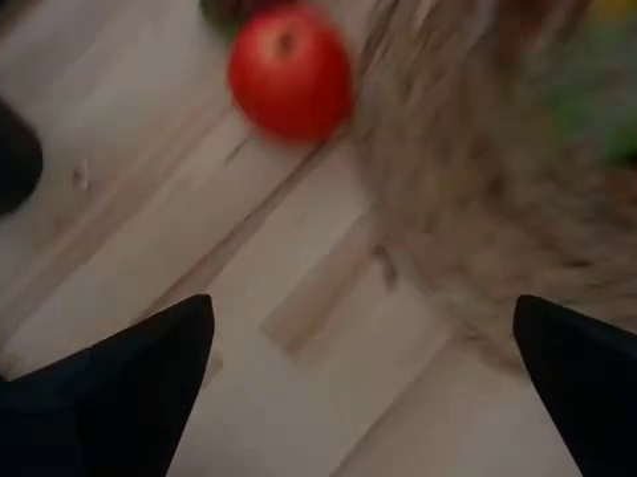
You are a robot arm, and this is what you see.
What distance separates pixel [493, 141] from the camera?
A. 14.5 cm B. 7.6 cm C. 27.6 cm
C. 27.6 cm

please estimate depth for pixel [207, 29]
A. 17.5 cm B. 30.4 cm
B. 30.4 cm

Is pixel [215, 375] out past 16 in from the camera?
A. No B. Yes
A. No

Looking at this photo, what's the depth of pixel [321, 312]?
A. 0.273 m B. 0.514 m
A. 0.273 m

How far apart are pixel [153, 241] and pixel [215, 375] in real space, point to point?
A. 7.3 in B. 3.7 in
B. 3.7 in

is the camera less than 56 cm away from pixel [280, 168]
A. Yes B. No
A. Yes

